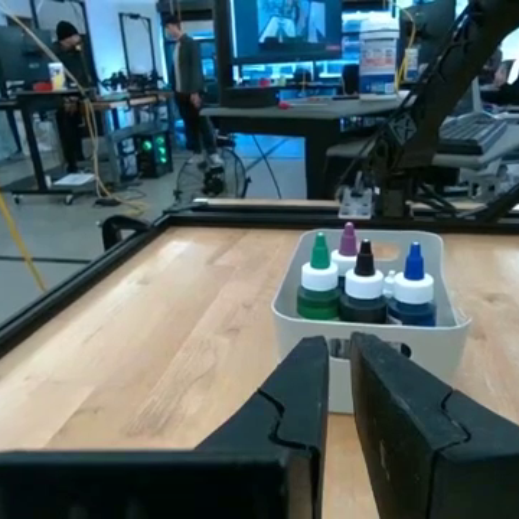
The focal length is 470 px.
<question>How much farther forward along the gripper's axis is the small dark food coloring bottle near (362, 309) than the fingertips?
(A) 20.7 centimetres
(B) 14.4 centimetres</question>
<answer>A</answer>
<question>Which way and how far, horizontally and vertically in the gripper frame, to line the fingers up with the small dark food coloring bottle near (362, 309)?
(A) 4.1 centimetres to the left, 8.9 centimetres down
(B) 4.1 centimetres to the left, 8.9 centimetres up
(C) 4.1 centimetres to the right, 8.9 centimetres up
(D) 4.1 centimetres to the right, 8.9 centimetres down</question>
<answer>D</answer>
